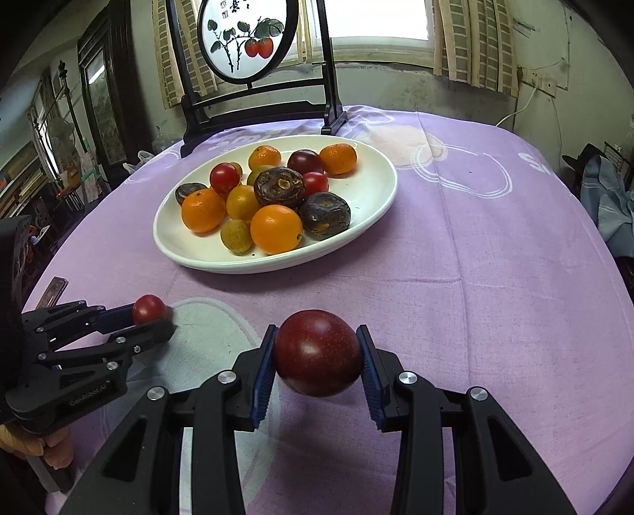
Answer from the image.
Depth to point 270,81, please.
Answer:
861 millimetres
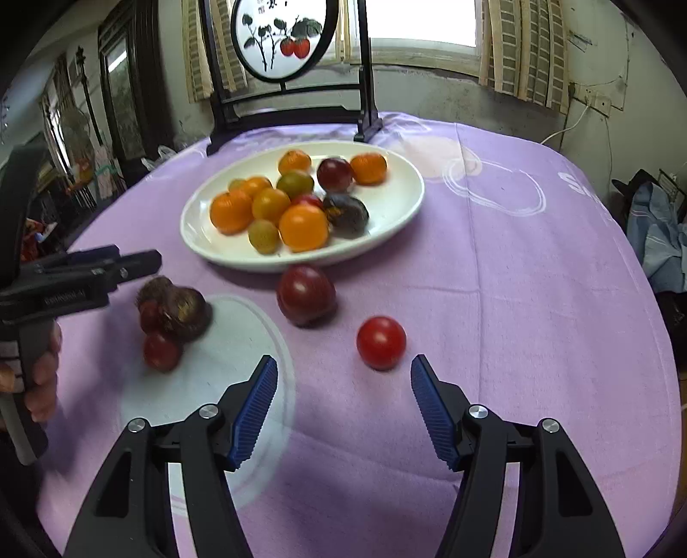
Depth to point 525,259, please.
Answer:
202 millimetres
